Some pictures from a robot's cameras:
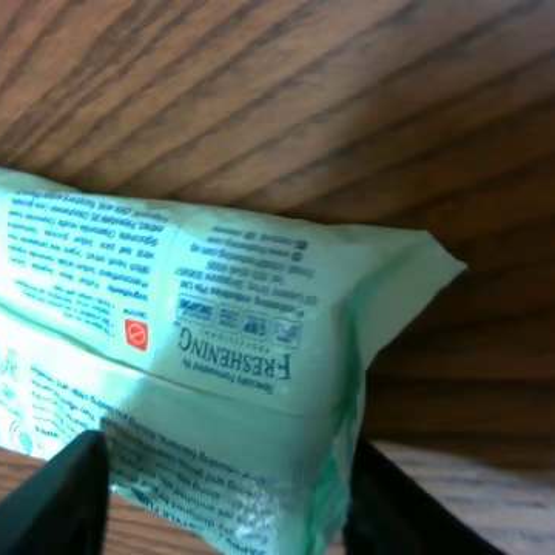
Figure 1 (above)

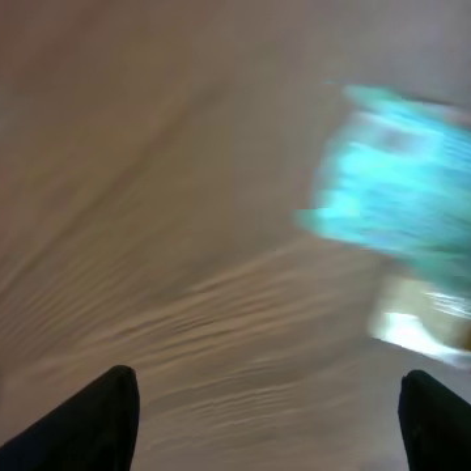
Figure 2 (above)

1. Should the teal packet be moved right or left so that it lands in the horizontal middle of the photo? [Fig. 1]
right
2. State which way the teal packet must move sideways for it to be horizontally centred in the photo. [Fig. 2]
left
